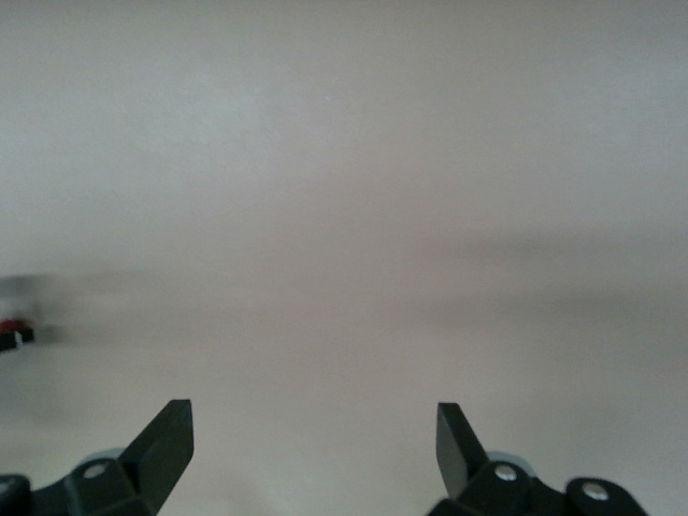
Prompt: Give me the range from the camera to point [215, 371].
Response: ~24.6 in

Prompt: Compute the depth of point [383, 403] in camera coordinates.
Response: ~24.0 in

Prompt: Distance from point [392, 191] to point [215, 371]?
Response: ~14.7 in

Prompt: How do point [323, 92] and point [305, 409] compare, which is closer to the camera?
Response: point [323, 92]

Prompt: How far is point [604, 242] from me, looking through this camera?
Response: ~20.7 in

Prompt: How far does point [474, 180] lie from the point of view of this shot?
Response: ~20.7 in

